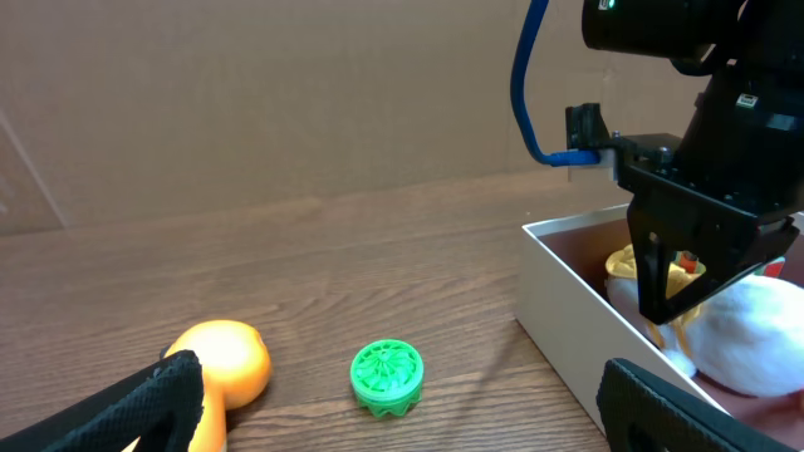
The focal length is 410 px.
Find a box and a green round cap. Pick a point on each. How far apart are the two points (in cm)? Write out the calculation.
Box: at (582, 334), depth ~ 24.8 cm
Green round cap: at (386, 364), depth ~ 28.5 cm
Gap across the image ~ 12.5 cm
Depth gap = 28.5 - 24.8 = 3.7 cm
Total distance = sqrt(gap across the image**2 + depth gap**2) = sqrt(12.5**2 + 3.7**2) = 13.0 cm
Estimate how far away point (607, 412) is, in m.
0.092
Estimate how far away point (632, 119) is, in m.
0.617
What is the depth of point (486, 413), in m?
0.272
